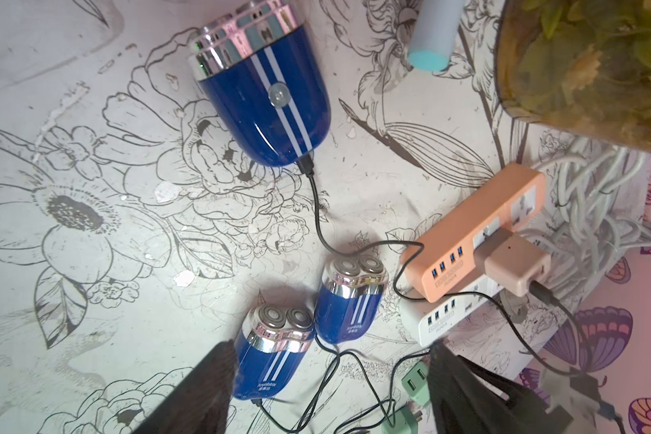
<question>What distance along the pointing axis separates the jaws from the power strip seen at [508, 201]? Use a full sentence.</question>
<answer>The power strip seen at [508, 201] lies ahead of the gripper tips, along the gripper axis, by 16.8cm.</answer>
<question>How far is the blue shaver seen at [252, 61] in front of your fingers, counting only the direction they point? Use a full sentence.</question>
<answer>Measured along the approach axis, the fingertips are short of the blue shaver seen at [252, 61] by 7.2cm.</answer>
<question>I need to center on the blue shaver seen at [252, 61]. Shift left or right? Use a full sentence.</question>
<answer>Measured against the claw, the blue shaver seen at [252, 61] lies left.</answer>
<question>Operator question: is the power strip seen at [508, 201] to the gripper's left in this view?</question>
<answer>No.</answer>
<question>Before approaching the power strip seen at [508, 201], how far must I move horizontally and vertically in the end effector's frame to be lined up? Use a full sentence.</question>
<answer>The sideways and vertical offset from the gripper's axis to the power strip seen at [508, 201] is 16.4cm to the right and 2.6cm down.</answer>
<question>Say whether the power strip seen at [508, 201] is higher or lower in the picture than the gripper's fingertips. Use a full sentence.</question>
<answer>In the picture, the power strip seen at [508, 201] appears higher than the gripper's fingertips.</answer>
